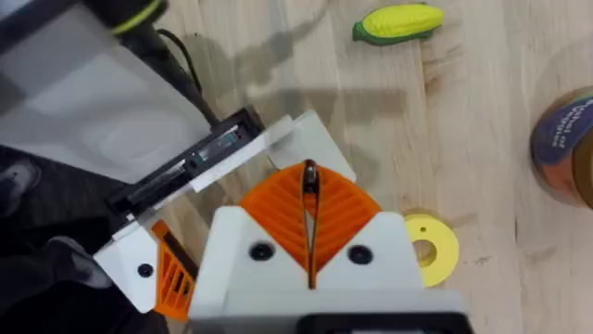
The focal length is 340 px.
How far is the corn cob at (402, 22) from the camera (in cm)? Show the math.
Actual span ≈ 9.0 cm
Endpoints: (352, 31), (443, 16)
Span in the image = √((443 − 352)² + (31 − 16)²) = 92 px
Distance = focal length × actual span ÷ span in the image = 340 × 9.0 ÷ 92 = 33.3 cm
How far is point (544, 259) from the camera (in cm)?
41.4
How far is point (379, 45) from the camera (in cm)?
36.7
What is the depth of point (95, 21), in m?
0.106
